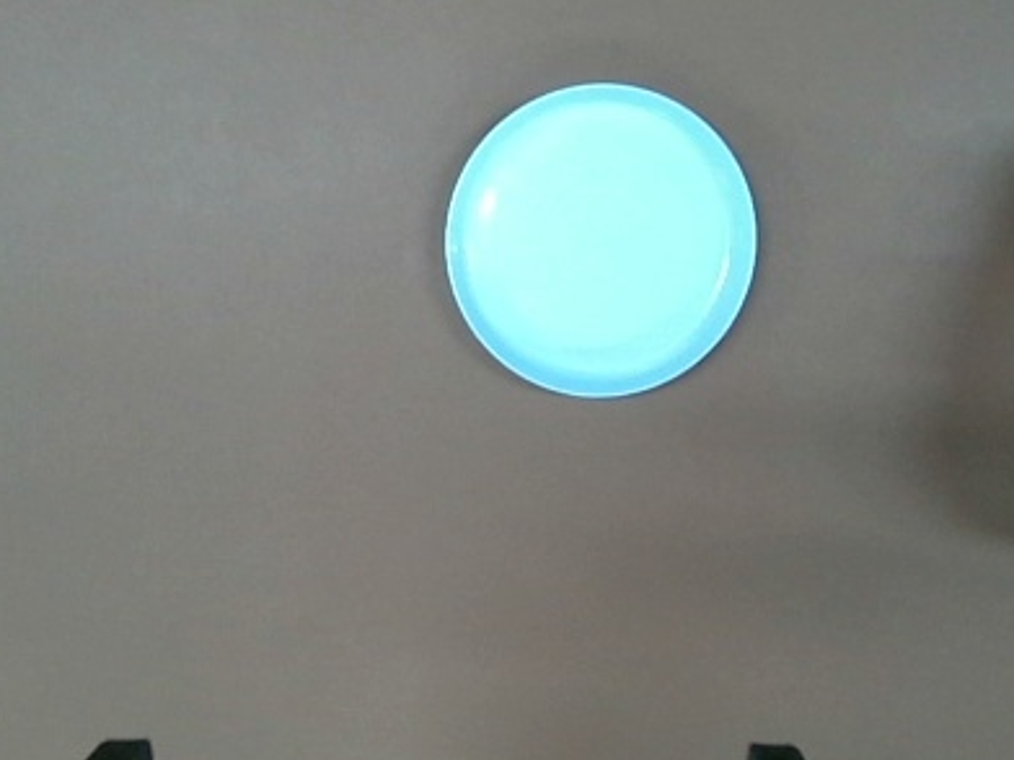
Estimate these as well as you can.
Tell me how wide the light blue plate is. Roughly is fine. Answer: 18 cm
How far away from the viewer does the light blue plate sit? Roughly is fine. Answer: 61 cm
